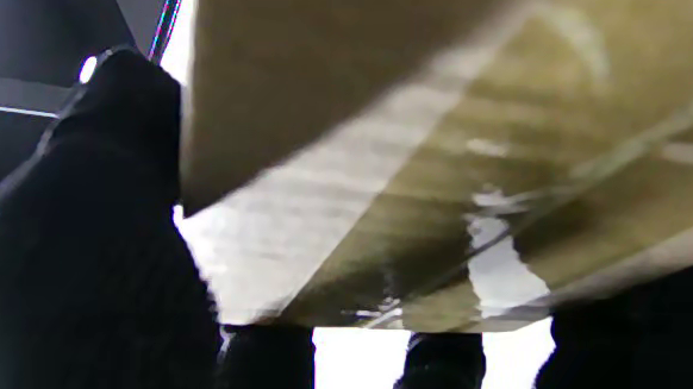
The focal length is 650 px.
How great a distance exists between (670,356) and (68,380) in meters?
0.085

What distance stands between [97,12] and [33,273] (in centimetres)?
367.8

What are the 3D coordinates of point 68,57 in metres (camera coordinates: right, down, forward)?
(-1.463, -0.728, 3.508)

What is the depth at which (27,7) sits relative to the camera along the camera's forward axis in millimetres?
3513

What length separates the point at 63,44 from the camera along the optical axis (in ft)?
11.585

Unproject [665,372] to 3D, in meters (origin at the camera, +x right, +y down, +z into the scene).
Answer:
(0.050, 0.028, 0.099)

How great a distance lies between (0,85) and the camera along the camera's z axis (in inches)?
124.17

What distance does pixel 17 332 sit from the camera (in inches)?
2.57

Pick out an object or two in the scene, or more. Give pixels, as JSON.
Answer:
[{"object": "taped package", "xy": [593, 0]}]

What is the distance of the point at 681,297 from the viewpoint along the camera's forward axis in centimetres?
10.5

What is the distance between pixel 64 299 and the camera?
68mm

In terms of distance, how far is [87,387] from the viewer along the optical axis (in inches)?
2.53

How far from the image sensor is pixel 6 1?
11.316ft
